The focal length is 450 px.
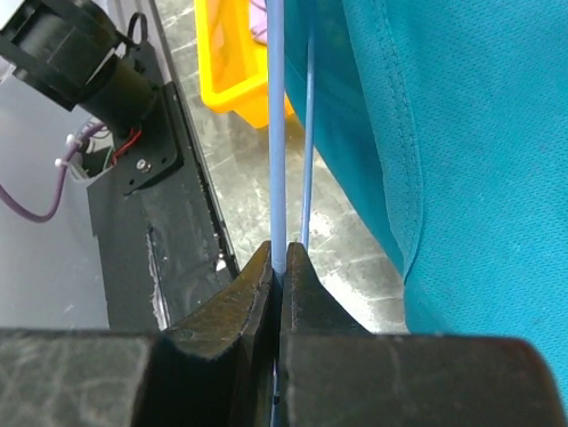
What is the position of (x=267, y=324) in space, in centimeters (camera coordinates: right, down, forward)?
(-0.3, 2.1, 8.4)

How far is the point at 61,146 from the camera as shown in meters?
0.53

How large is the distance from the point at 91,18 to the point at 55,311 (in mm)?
262

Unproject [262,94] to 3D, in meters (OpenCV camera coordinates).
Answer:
(-0.016, -0.092, 0.342)

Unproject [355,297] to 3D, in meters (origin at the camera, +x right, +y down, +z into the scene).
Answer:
(0.047, 0.056, 0.299)

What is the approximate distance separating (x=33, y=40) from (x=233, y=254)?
0.749 feet

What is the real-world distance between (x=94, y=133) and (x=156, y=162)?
5.13 inches

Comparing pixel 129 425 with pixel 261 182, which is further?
pixel 261 182

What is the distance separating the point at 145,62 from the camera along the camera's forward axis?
0.50 metres

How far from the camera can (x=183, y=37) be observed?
50.9 centimetres

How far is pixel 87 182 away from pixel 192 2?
0.804ft

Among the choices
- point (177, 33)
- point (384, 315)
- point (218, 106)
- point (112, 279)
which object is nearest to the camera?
point (384, 315)

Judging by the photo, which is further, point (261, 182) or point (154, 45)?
point (154, 45)

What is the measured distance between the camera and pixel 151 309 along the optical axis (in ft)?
1.21

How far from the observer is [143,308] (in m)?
0.37

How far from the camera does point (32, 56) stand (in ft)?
1.15

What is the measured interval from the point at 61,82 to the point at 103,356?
1.290ft

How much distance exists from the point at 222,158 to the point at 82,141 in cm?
20.7

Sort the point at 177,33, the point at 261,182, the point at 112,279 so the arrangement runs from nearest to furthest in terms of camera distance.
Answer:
the point at 261,182, the point at 112,279, the point at 177,33

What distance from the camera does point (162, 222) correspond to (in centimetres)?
40.4

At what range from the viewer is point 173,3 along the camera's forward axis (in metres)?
0.55

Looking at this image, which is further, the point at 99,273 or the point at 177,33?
the point at 177,33

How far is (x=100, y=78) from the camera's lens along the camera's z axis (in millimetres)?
408
